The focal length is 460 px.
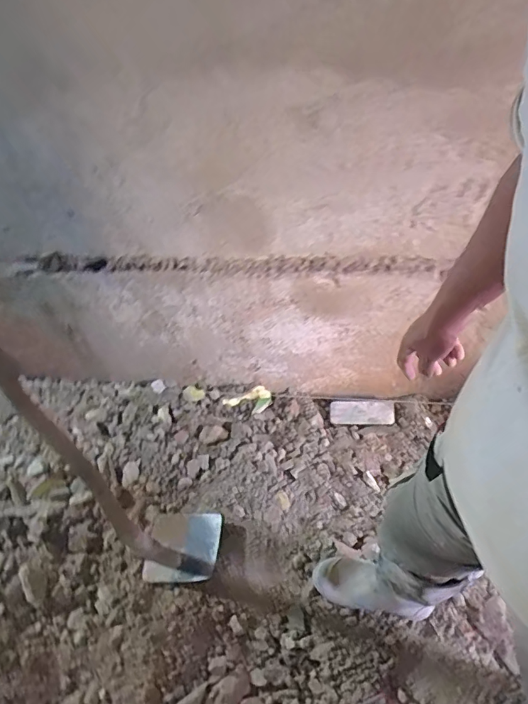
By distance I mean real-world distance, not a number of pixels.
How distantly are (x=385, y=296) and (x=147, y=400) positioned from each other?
2.879ft

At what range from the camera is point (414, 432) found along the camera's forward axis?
1.413 m

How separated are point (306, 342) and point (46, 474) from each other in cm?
88.1

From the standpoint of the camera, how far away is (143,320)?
1361 millimetres

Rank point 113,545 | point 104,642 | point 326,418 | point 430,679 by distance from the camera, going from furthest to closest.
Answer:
1. point 326,418
2. point 113,545
3. point 104,642
4. point 430,679

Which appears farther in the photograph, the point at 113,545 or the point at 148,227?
the point at 113,545

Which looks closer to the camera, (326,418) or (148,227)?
(148,227)

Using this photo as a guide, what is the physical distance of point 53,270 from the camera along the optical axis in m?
1.276

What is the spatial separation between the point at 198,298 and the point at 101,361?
0.493 meters

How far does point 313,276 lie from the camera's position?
3.800 feet

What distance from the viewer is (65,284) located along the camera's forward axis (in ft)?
4.219

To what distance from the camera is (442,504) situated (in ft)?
1.994

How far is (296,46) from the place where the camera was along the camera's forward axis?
77.6 cm

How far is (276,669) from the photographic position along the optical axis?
3.459 ft

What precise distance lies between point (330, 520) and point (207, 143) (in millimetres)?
976

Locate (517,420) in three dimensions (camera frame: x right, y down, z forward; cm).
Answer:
(15.0, 4.1, 27.5)

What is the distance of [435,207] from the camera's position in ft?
3.184

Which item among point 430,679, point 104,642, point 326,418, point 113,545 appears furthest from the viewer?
point 326,418

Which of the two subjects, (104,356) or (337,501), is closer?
(337,501)

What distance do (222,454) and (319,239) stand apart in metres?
0.709

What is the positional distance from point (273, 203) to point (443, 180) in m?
0.349

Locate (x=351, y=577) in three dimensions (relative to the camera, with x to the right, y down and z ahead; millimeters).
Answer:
(205, 531, 1087)

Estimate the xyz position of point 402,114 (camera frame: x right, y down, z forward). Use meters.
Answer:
(0.250, -0.428, 0.834)
